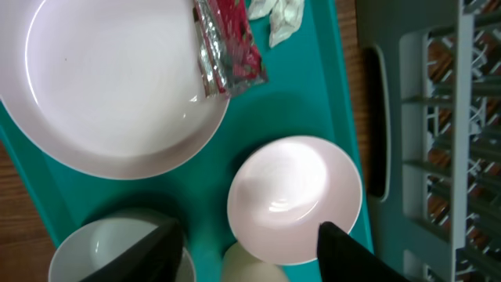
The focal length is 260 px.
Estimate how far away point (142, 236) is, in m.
0.255
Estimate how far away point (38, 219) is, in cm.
24.6
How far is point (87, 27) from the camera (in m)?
0.208
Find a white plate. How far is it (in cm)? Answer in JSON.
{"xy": [296, 188], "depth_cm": 26.4}
